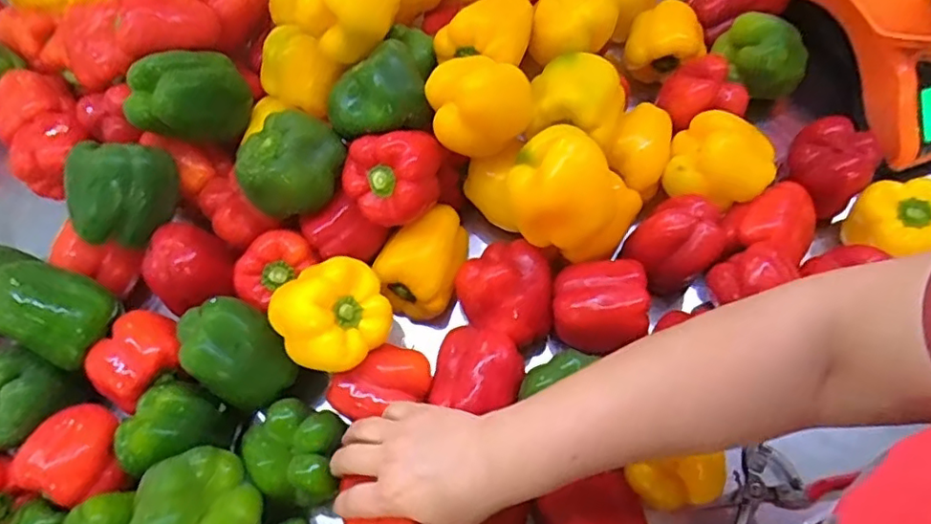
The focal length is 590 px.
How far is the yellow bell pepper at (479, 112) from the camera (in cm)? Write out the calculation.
Edges: (425, 95), (533, 95)
Real size ~ 9.3 cm
Apparent size = 533 - 425 = 108 px
Distance from the camera = focal length * real size / apparent size = 590 * 9.3 / 108 = 50.8 cm
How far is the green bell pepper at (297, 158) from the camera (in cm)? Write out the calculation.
Edges: (234, 164), (343, 164)
Real size ~ 9.8 cm
Apparent size = 343 - 234 = 109 px
Distance from the camera = focal length * real size / apparent size = 590 * 9.8 / 109 = 53.0 cm
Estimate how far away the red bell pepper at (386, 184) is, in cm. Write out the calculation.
Edges: (341, 179), (439, 179)
Real size ~ 8.8 cm
Apparent size = 439 - 341 = 98 px
Distance from the camera = focal length * real size / apparent size = 590 * 8.8 / 98 = 53.0 cm
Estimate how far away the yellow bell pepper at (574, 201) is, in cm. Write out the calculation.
Edges: (522, 145), (613, 251)
Real size ~ 12.1 cm
Apparent size = sqrt((613 - 522)**2 + (251 - 145)**2) = 140 px
Distance from the camera = focal length * real size / apparent size = 590 * 12.1 / 140 = 51.0 cm
